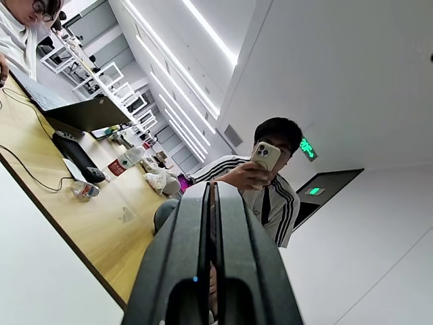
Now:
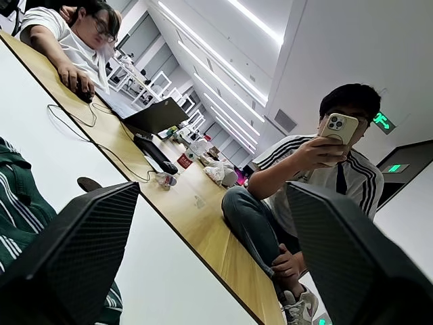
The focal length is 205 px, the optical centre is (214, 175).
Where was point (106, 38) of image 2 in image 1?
[42, 17]
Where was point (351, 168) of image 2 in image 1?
[275, 191]
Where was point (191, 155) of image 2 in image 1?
[125, 162]
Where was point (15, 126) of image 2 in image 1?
out of view
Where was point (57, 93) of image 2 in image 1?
out of view
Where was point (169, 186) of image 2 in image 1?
[89, 197]
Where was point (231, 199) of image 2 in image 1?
[164, 213]
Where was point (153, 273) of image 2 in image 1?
[33, 311]
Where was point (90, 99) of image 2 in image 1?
[2, 83]
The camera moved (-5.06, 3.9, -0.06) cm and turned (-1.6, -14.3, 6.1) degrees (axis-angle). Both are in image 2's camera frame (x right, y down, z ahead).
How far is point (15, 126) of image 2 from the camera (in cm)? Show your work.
In image 1: out of view, so can't triangulate
Depth ~ 33.0 cm
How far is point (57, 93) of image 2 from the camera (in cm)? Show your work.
In image 1: out of view, so can't triangulate
Depth ~ 56.5 cm
